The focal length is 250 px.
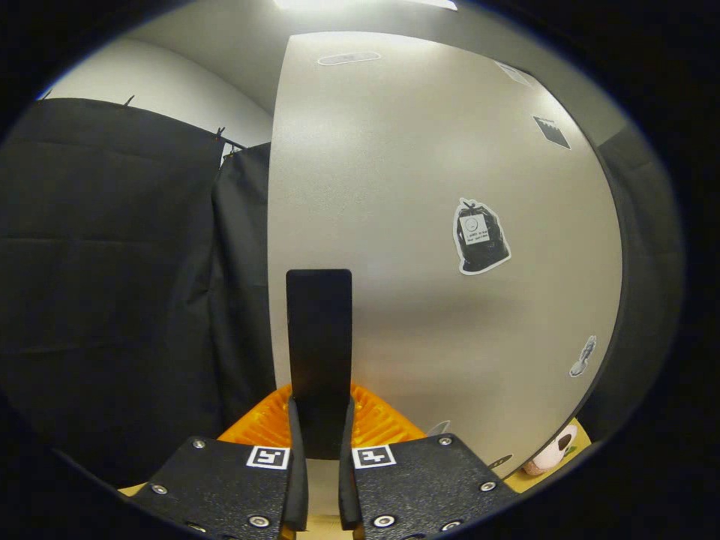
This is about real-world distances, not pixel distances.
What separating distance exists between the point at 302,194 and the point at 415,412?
207mm

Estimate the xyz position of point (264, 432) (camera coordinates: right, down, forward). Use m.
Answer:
(-0.039, 0.081, 0.080)

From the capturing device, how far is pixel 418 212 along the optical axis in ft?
0.553

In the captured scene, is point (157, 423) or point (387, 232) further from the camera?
point (157, 423)

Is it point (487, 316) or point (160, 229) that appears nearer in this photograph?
point (487, 316)

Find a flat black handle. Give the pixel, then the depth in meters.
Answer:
(319, 352), 0.120 meters

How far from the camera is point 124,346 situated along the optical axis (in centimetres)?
29.8

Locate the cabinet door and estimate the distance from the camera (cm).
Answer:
[439, 187], 16.9 cm

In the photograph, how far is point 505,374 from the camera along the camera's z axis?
16.7 cm

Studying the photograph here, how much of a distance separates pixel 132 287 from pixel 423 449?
1.910ft

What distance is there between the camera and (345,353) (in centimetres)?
12.1

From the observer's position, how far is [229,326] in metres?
0.505

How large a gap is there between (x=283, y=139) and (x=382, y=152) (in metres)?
0.078

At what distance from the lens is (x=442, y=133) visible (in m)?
0.169

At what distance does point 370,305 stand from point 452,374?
0.090 m

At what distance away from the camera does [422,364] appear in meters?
0.165

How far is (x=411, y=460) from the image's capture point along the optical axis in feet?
0.204

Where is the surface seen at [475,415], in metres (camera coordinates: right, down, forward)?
(0.112, 0.139, 0.166)
